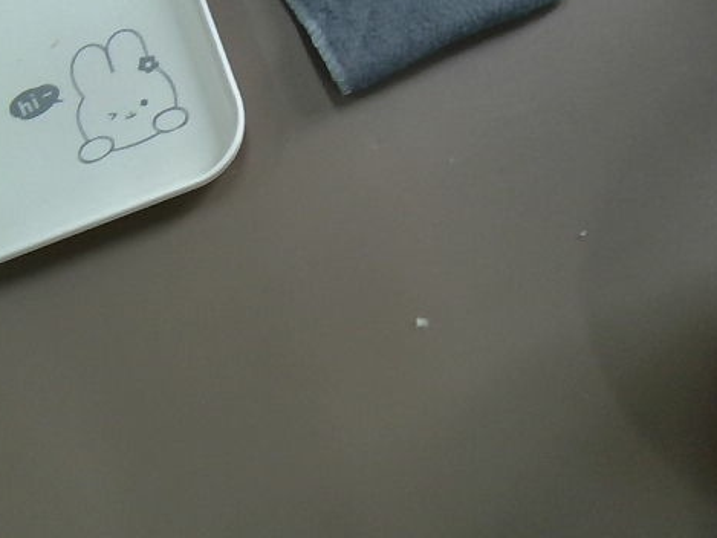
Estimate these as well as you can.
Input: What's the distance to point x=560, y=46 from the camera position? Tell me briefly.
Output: It's about 0.330m away.
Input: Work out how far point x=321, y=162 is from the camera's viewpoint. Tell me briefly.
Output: About 0.333m from the camera.
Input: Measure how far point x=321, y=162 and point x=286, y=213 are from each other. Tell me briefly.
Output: About 0.029m apart.
